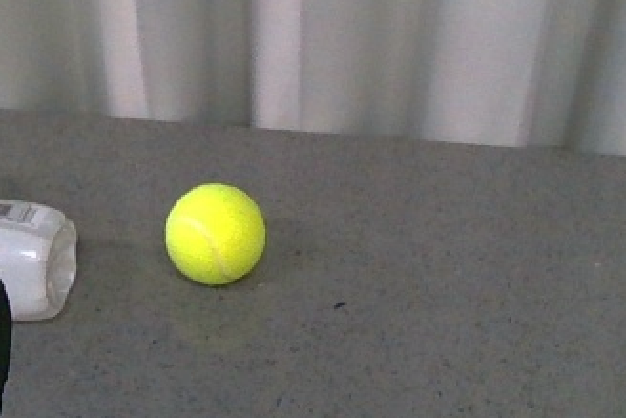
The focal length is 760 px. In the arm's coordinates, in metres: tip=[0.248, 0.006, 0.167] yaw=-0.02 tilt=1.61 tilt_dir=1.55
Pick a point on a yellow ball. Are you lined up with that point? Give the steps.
Yellow ball: at (216, 222)
Spot straight below the gripper: below the image
Error right in the image ~ -0.040 m
Error up in the image ~ 0.340 m
Image right, in the arm's axes = (cos(yaw), sin(yaw)) = (cos(-0.02), sin(-0.02)) = (1.000, -0.020)
Image up, in the arm's axes = (-sin(yaw), cos(yaw)) = (0.020, 1.000)
Move = error right * image right + error up * image up = -0.040 * (1.000, -0.020) + 0.340 * (0.020, 1.000) = (-0.033, 0.341) m
Target = tip + move = (0.248, 0.006) + (-0.033, 0.341) = (0.215, 0.347) m
Distance to move = sqrt((-0.033)**2 + 0.341**2) = 0.343 m
Lined up (within 0.02 m)? 0.343 >= 0.02, so no
